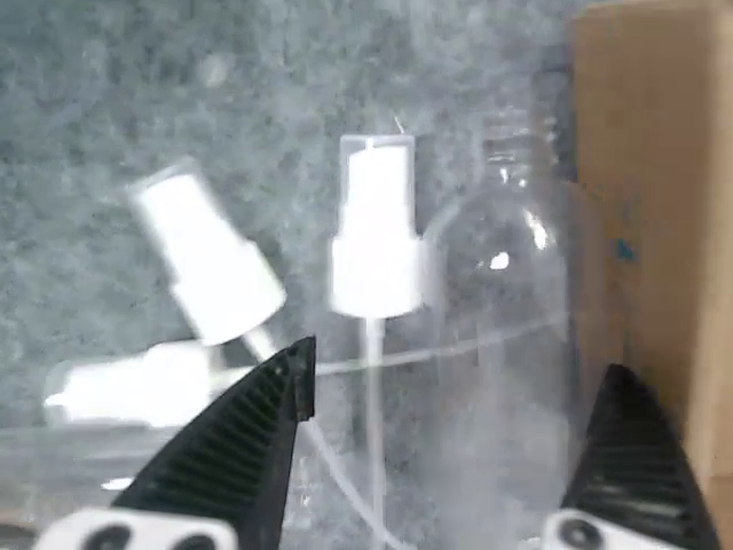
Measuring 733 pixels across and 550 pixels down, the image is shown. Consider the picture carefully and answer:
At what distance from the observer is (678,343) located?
96 millimetres

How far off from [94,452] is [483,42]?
0.158m

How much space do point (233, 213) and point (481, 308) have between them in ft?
0.230

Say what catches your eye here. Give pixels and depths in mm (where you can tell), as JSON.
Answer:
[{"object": "uncapped clear bottle", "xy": [504, 276]}, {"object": "box wall", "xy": [653, 219], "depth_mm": 97}]

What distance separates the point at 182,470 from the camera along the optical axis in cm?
8.8

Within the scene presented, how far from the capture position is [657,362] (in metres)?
0.105

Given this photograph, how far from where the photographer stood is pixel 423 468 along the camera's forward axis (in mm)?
159

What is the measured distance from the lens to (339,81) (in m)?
0.120

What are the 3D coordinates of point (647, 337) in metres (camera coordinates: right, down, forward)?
(0.057, 0.013, 0.109)

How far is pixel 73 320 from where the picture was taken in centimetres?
13.8

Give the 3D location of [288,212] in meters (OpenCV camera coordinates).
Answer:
(-0.023, -0.016, 0.129)

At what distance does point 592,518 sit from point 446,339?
7.2 centimetres

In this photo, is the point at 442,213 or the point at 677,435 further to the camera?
the point at 442,213

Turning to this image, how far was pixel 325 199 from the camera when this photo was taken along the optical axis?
129mm

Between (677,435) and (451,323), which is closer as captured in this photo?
(677,435)

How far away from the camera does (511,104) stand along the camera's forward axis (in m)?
0.124

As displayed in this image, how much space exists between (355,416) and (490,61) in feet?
0.334
